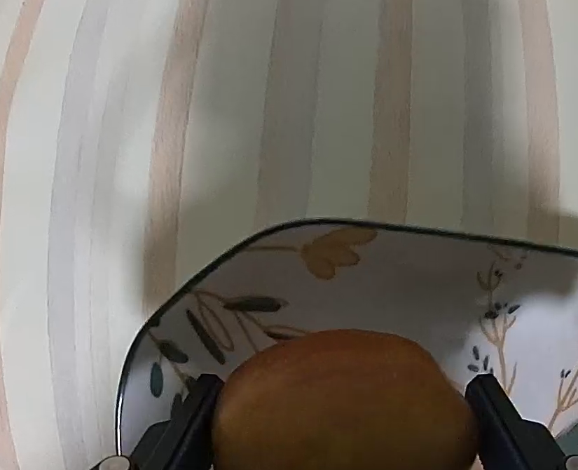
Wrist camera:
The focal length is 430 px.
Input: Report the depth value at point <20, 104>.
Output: 14.8 cm
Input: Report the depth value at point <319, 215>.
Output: 14.6 cm
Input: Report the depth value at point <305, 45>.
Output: 14.8 cm
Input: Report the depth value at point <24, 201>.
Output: 14.7 cm
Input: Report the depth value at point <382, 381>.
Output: 8.2 cm
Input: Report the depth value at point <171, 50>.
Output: 14.8 cm
